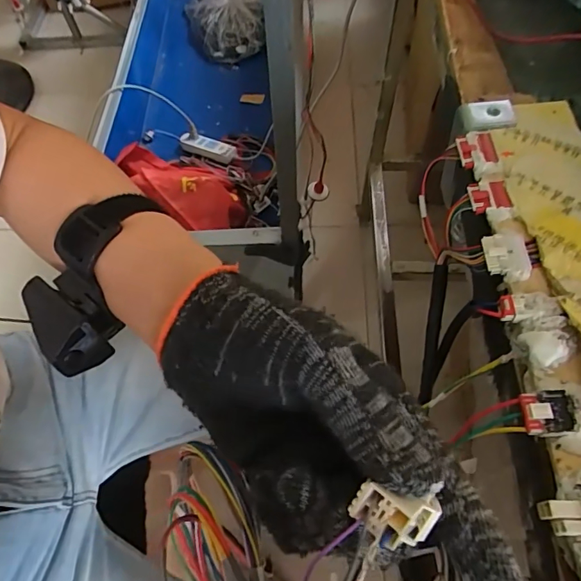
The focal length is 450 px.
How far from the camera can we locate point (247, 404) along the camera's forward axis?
0.18m

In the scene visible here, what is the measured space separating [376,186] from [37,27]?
1.56 m

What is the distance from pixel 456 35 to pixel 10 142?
39.9 cm

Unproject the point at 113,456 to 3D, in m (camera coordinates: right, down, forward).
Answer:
(-0.188, 0.176, 0.479)

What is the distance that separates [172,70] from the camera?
1.50 metres

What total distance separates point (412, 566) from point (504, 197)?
0.30 meters

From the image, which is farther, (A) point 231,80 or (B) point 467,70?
(A) point 231,80

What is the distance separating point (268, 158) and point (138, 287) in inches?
44.17

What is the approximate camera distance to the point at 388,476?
0.15 metres

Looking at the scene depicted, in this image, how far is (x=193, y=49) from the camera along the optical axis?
60.78 inches

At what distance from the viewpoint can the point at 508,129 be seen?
0.35 metres

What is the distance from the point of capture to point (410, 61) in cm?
150.8

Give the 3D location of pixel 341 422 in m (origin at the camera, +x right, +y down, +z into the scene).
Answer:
(0.018, 0.045, 0.156)

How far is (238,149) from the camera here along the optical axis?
1.28 meters

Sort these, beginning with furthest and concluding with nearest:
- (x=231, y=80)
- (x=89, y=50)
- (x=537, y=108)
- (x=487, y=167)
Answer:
(x=89, y=50), (x=231, y=80), (x=537, y=108), (x=487, y=167)

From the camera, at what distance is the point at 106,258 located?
0.754ft

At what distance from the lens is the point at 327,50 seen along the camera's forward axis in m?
1.54

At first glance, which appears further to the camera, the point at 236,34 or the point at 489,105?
the point at 236,34

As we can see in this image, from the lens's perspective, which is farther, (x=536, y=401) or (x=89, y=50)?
(x=89, y=50)

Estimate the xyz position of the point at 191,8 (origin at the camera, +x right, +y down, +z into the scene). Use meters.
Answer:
(-0.369, -1.052, 1.685)

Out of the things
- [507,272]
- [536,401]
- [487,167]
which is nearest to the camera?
[536,401]

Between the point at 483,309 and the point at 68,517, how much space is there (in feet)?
1.29

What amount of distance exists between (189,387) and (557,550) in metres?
0.20
